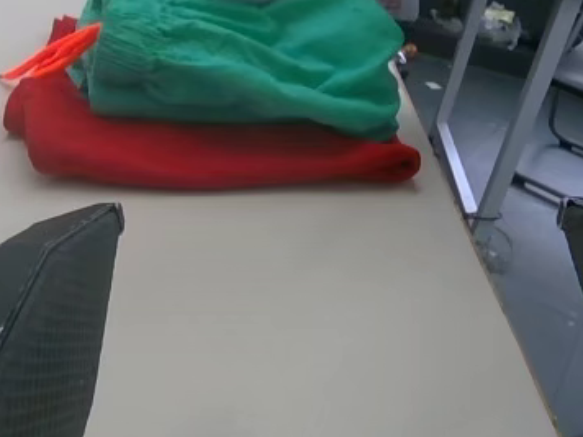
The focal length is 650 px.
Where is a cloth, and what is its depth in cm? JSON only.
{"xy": [180, 54], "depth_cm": 33.4}
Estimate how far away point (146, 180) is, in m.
0.310
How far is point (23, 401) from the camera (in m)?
0.065
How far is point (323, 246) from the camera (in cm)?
28.7
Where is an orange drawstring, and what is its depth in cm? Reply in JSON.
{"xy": [67, 48], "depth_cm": 35.6}
